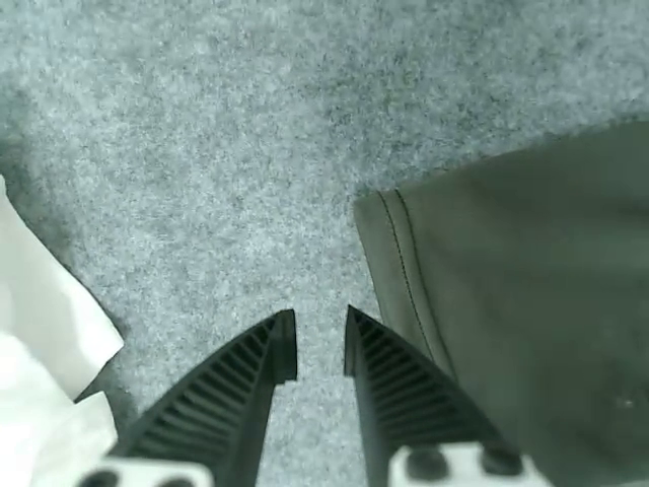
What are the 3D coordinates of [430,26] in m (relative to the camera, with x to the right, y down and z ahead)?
(0.042, -0.086, 0.181)

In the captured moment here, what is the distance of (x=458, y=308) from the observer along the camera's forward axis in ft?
0.660

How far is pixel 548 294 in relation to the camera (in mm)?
196

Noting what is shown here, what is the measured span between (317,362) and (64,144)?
0.482 ft

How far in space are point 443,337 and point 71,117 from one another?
0.187 m

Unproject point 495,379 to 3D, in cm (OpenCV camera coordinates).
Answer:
(7.7, 6.0, 20.5)

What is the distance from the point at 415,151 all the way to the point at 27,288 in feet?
0.577

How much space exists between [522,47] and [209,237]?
5.91 inches

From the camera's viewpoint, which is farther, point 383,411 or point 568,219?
point 568,219

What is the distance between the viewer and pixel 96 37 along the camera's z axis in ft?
0.615

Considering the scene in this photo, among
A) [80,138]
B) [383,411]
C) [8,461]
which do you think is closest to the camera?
[383,411]

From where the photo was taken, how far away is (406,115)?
0.616ft

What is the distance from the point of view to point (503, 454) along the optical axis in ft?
0.253

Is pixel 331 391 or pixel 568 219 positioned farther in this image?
pixel 331 391

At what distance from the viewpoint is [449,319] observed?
202 mm

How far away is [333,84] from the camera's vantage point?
187mm

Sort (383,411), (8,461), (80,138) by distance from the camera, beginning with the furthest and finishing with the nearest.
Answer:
(80,138) → (8,461) → (383,411)

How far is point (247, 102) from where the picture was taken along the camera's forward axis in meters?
0.190

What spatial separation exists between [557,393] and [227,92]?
19.2 centimetres

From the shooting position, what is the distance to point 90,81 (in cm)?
19.1

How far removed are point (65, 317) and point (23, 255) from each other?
3.2 centimetres

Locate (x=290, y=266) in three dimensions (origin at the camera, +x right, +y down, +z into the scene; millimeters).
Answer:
(-14, 10, 202)

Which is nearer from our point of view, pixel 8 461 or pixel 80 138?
pixel 8 461
